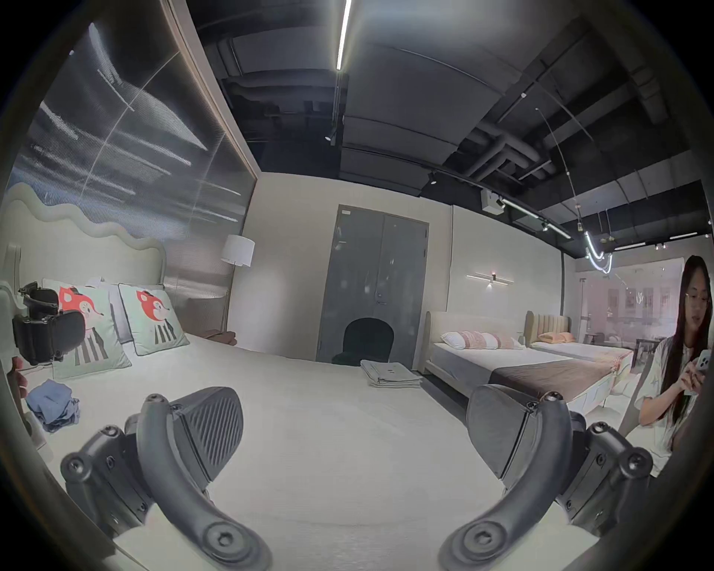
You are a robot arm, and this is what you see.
Prompt: Now find how far the spot at <271, 194> is from the spot at <343, 429>. [feet] Leave out the unit.
Response: 10.7

Prompt: The spot at <510, 263> or the spot at <383, 324>: which one is farther away from the camera?
Response: spot at <510, 263>

Prompt: what is distance between the spot at <353, 283> and the spot at <383, 324>
[feet] Leave out the unit.
Response: 3.4

Prompt: Calculate the distance from the spot at <510, 263> to the spot at <459, 369>. [feet] Leave out the unit.
Response: 8.6

Prompt: What's the z-distance of the spot at <459, 369> from the camera? [feet] Leave out the unit.
Response: 6.7

Prompt: Which is the more faraway one, the spot at <499, 297> or the spot at <343, 429>?
Response: spot at <499, 297>

Prompt: How far does the camera sit from the spot at <353, 283>? [feet] Leave out the unit.
Response: 9.8

Prompt: How far is the spot at <271, 194> from where the picture was taken? [feet] Leave out the unit.
Response: 9.5

